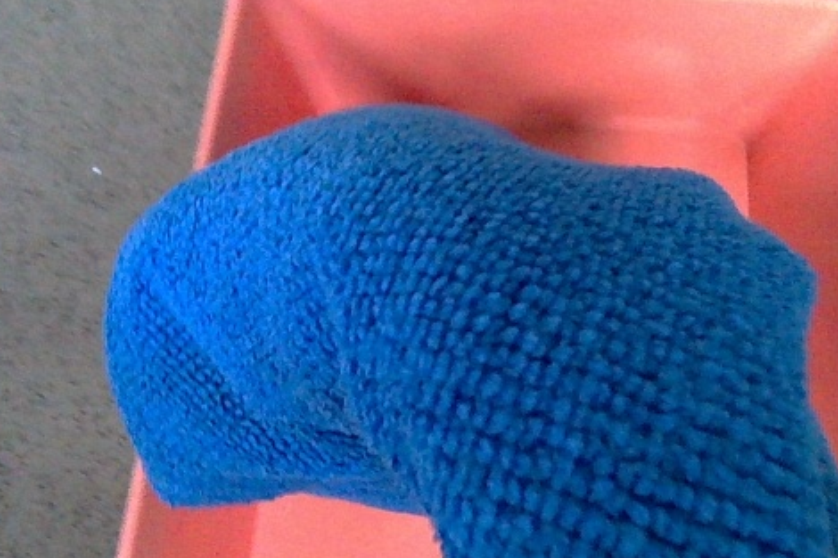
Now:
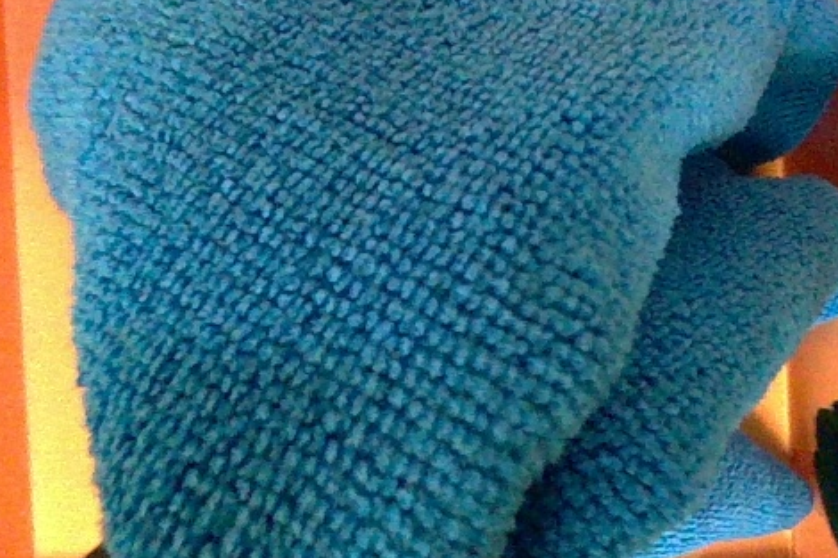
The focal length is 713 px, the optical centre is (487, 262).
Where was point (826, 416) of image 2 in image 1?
on the gripper
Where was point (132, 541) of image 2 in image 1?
on the gripper
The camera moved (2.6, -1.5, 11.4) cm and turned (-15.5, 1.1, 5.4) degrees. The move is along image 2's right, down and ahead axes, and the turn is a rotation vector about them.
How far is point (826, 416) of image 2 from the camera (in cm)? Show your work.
Same point in image 1: it moves with the camera, so can't triangulate
Estimated depth ≈ 9.9 cm
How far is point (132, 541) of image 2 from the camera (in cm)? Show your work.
Same point in image 1: it moves with the camera, so can't triangulate
Estimated depth ≈ 5.9 cm
